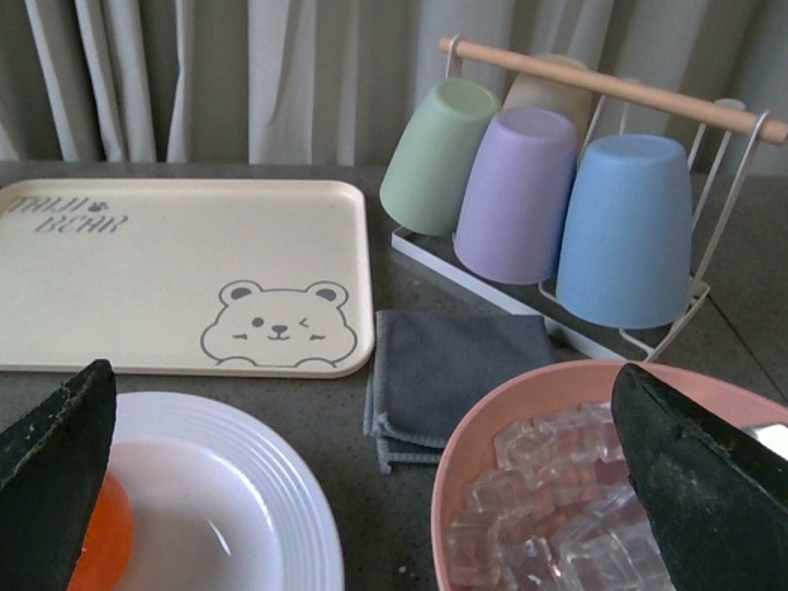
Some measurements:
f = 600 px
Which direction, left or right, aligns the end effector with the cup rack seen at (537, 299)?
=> right
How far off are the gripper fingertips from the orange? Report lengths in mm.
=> approx. 228 millimetres
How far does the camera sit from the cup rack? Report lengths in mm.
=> approx. 458 millimetres
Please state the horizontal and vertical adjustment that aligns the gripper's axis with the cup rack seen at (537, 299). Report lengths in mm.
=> right 161 millimetres, then down 195 millimetres
